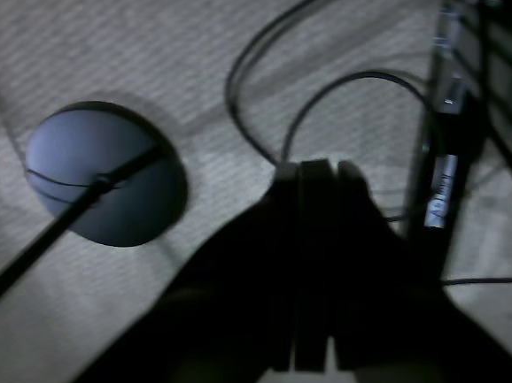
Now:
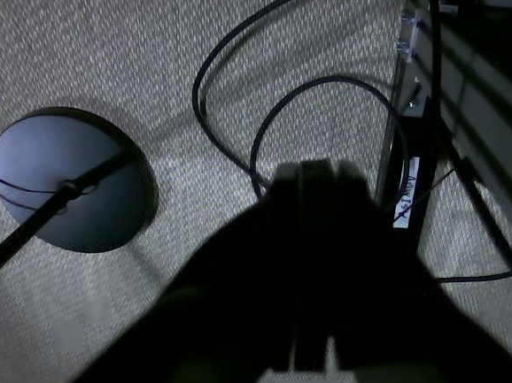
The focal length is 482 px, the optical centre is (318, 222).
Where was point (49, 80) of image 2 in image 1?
[84, 74]
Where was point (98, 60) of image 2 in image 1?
[133, 55]
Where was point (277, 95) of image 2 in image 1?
[310, 91]
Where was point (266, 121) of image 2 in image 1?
[298, 117]
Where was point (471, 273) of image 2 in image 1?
[506, 273]
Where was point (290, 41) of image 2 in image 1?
[325, 35]
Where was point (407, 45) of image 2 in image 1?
[445, 40]
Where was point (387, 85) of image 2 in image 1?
[422, 81]
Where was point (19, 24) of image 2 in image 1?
[56, 18]
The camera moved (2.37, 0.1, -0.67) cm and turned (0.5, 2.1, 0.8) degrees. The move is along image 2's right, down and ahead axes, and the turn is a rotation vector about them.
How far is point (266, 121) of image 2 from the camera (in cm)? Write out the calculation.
In image 1: (298, 117)
Lens distortion: small
Without the rotation = (298, 117) rotated by (-0.5, -2.1, -0.8) degrees = (279, 122)
Shift in x = 279 - 266 = 13 px
Pixels from centre = 279 - 318 = -39 px
Depth = (focal length * move right - pixels from centre * move ahead) / shift = (482 * 2.37 - (-39) * (-0.67)) / 13 = (1142.34 - 26.13) / 13 = 1116.21 / 13 = 85.9 cm
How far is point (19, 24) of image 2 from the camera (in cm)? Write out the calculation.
In image 1: (56, 18)
Lens distortion: small
Without the rotation = (56, 18) rotated by (-0.5, -2.1, -0.8) degrees = (31, 23)
Shift in x = 31 - 19 = 12 px
Pixels from centre = 31 - 318 = -287 px
Depth = (focal length * move right - pixels from centre * move ahead) / shift = (482 * 2.37 - (-287) * (-0.67)) / 12 = (1142.34 - 192.29) / 12 = 950.05 / 12 = 79.2 cm
